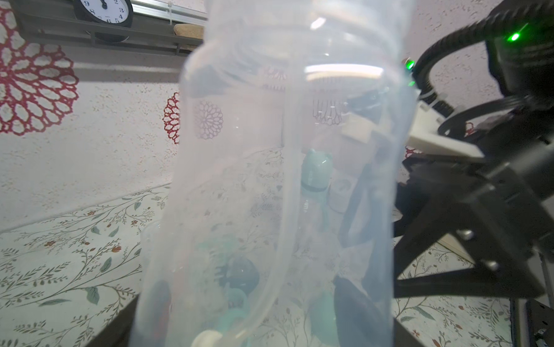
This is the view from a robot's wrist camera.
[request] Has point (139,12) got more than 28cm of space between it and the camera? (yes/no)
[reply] Yes.
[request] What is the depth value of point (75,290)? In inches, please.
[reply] 11.9in.
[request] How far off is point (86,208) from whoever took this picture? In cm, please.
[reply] 45.0cm.
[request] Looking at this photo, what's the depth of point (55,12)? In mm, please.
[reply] 309mm.
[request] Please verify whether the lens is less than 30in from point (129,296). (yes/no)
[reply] Yes.
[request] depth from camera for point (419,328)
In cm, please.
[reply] 35.1cm.
